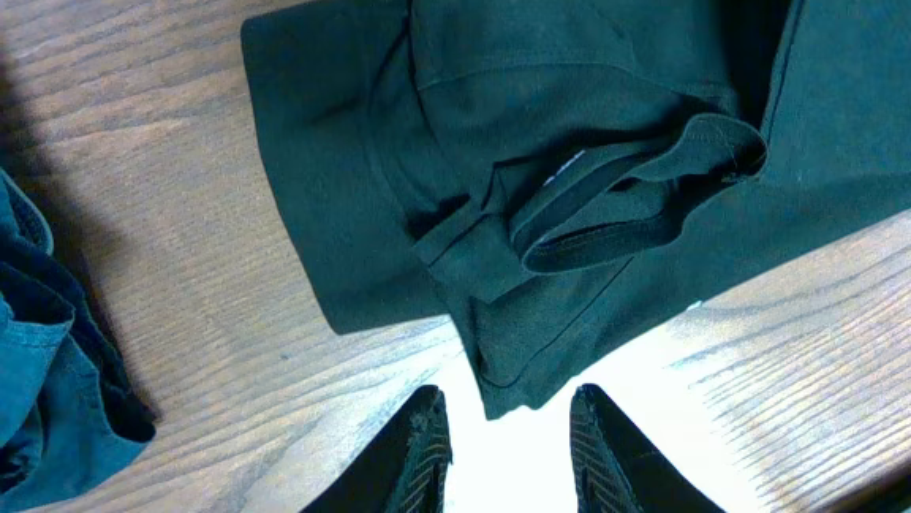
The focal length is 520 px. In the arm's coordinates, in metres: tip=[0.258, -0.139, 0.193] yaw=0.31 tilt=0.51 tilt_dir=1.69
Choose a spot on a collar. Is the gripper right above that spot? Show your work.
Collar: pixel (633, 205)
Where the gripper would land: (471, 307)
Offset right in the picture: about 0.088 m
Offset up in the picture: about 0.056 m
Picture right, in the arm's axes = (cos(yaw), sin(yaw)) = (cos(0.31), sin(0.31)) = (0.952, 0.305)
Picture up, in the arm's axes = (-sin(yaw), cos(yaw)) = (-0.305, 0.952)
Move = offset right * picture right + offset up * picture up = 0.088 * (0.952, 0.305) + 0.056 * (-0.305, 0.952) = (0.067, 0.080) m
Target = tip + move = (0.258, -0.139) + (0.067, 0.080) = (0.325, -0.059) m
Length of the move = sqrt(0.067^2 + 0.080^2) = 0.104 m
Lined up (within 0.02 m)? 0.104 >= 0.02, so no
